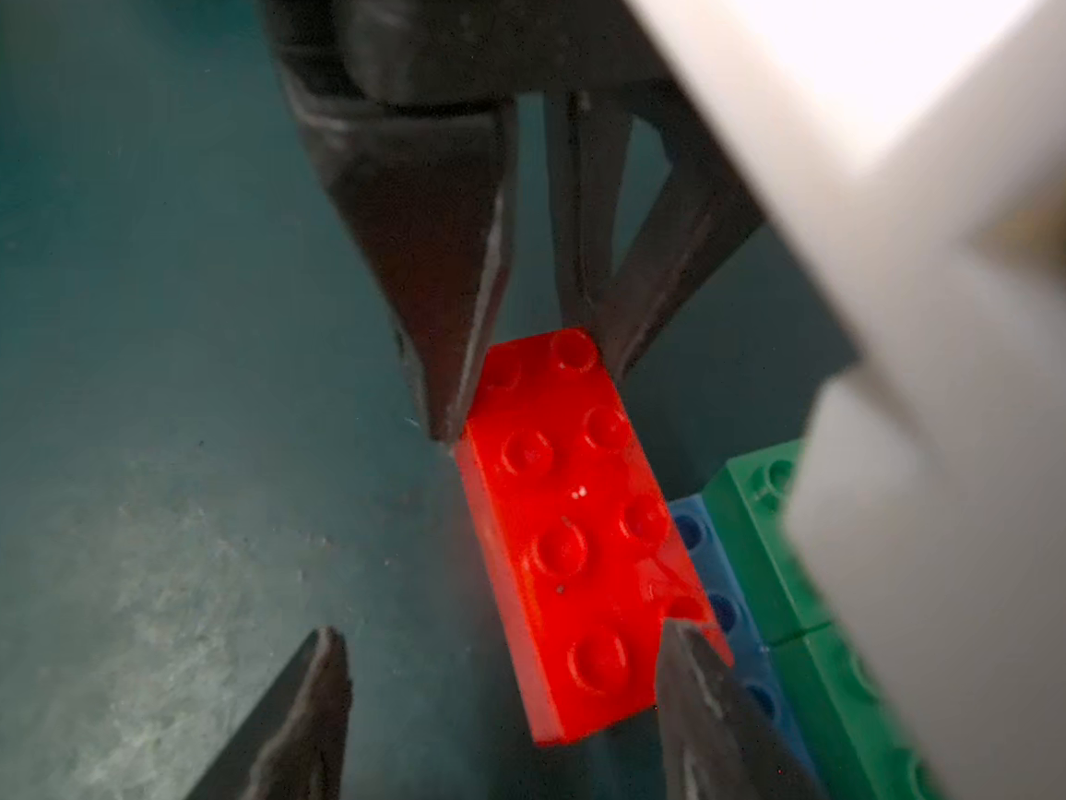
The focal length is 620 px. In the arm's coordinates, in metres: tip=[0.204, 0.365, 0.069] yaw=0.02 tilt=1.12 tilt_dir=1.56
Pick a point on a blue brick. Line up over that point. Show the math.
Blue brick: at (752, 657)
Spot straight below the gripper: (467, 718)
Gap right in the picture ~ 0.058 m
Gap up in the picture ~ 0.009 m
Picture right, in the arm's axes = (cos(yaw), sin(yaw)) = (cos(0.02), sin(0.02)) = (1.000, 0.020)
Picture up, in the arm's axes = (-sin(yaw), cos(yaw)) = (-0.020, 1.000)
Move = gap right * picture right + gap up * picture up = 0.058 * (1.000, 0.020) + 0.009 * (-0.020, 1.000) = (0.058, 0.010) m
Goal = tip + move = (0.204, 0.365) + (0.058, 0.010) = (0.262, 0.375) m
Distance to move = sqrt(0.058**2 + 0.010**2) = 0.059 m
Lined up already (within 0.02 m)? 0.059 >= 0.02, so no
